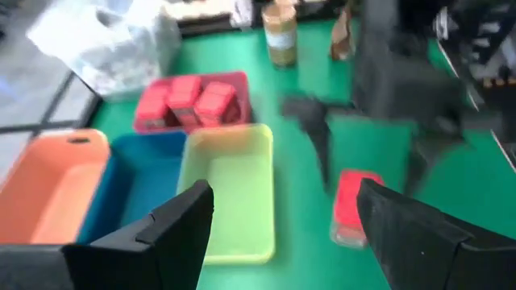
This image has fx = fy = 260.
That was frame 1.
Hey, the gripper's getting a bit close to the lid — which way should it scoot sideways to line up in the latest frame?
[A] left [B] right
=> B
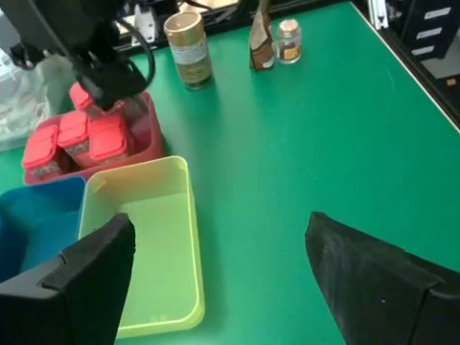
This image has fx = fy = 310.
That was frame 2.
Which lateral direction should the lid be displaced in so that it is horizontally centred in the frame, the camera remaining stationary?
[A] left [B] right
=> B
